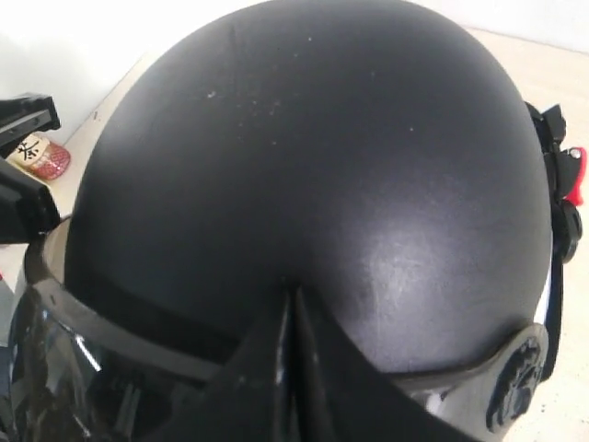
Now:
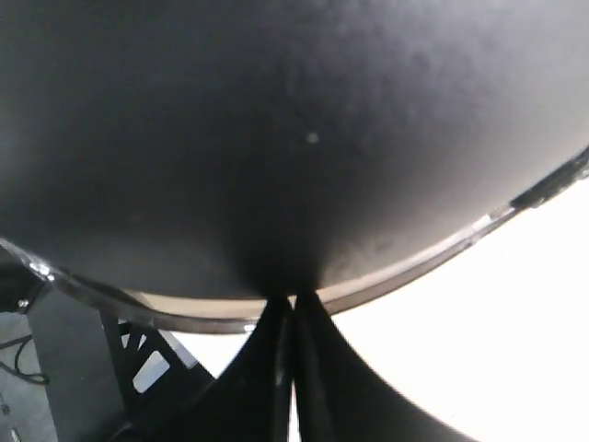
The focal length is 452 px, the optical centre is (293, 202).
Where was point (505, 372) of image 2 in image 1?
out of view
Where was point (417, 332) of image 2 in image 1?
out of view
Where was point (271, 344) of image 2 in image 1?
on the gripper
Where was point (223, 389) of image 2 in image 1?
on the gripper
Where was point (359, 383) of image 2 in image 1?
on the gripper
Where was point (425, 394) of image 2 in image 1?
out of view
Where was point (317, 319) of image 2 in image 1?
on the gripper
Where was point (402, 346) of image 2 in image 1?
out of view
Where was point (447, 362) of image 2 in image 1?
out of view
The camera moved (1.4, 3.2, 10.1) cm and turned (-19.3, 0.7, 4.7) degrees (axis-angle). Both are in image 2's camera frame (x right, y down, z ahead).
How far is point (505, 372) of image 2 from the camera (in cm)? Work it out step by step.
Match in image 1: out of view, so can't triangulate
Estimated depth ≈ 32.4 cm
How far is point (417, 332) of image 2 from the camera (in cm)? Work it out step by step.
Match in image 1: out of view, so can't triangulate
Estimated depth ≈ 35.1 cm
